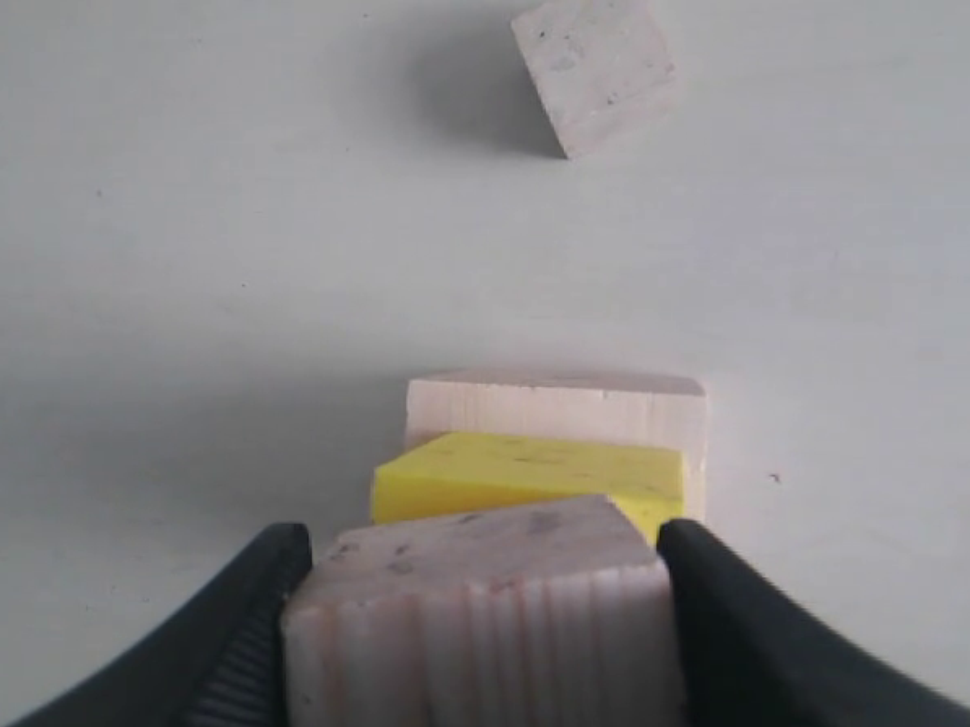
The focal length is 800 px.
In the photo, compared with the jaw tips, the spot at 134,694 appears lower.
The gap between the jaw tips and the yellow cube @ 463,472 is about 4.4 cm.
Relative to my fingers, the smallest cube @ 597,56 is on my right.
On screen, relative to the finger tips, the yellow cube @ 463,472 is higher.
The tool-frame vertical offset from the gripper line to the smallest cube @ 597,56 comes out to 7.4 cm up.
